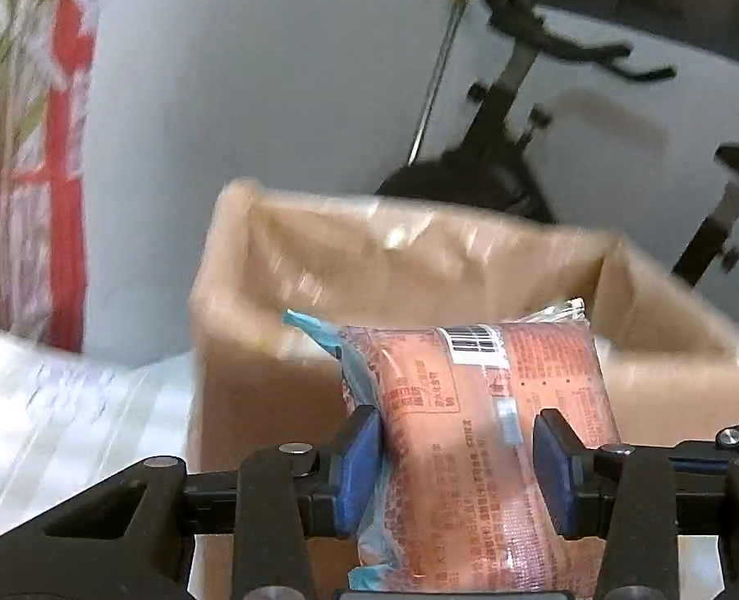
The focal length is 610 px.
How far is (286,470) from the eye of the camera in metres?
0.097

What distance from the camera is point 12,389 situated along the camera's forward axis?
47.5cm

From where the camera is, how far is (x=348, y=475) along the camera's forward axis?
0.105 metres

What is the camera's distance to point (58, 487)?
15.49 inches

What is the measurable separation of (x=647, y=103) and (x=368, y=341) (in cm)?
143.9

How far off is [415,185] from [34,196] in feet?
3.329

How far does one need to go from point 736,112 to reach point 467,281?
1147 mm

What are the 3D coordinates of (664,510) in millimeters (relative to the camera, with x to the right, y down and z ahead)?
(39, 30, 73)

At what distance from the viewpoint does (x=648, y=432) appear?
0.862 ft

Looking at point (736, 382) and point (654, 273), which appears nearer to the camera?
point (736, 382)

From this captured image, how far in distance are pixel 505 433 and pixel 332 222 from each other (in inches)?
11.31

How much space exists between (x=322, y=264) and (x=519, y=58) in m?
1.059

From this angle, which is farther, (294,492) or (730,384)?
(730,384)

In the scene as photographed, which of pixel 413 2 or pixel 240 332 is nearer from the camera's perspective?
pixel 240 332

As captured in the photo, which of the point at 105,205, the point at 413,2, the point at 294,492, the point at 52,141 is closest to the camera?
the point at 294,492

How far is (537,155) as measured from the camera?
1.567 m

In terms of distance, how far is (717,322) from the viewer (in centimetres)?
32.1

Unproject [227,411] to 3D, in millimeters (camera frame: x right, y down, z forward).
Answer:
(-56, 43, 234)

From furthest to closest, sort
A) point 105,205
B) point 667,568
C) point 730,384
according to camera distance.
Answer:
point 105,205
point 730,384
point 667,568

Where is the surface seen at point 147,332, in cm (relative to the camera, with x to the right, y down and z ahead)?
(-50.1, 7.4, 131.7)

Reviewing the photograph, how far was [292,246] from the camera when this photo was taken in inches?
16.08

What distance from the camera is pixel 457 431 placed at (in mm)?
137

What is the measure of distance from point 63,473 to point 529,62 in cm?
122.7
